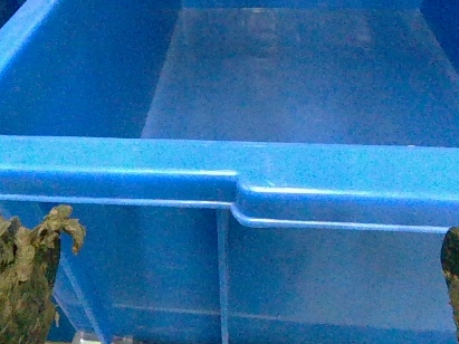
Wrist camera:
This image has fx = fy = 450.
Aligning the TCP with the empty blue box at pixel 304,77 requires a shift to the right.
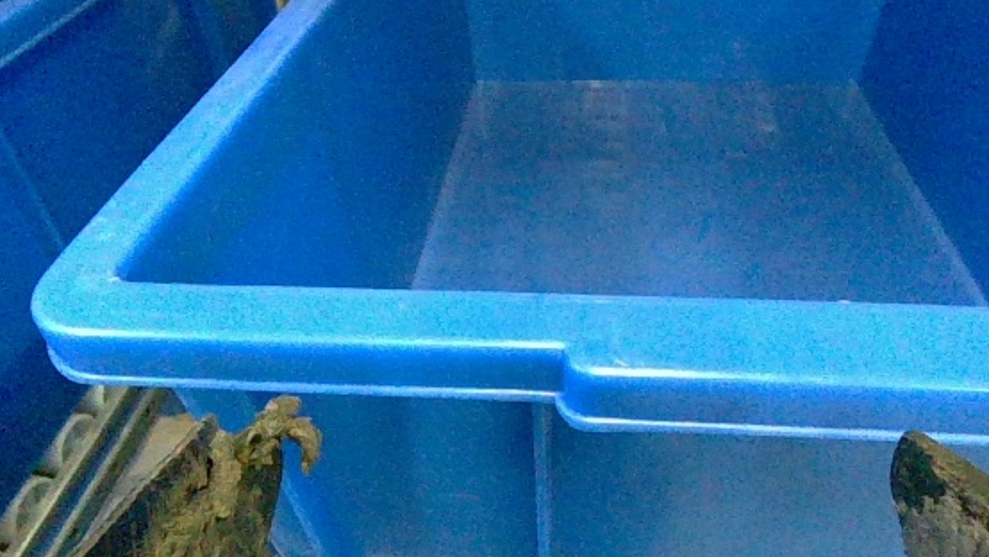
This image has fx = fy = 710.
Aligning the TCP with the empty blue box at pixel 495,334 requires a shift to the left.
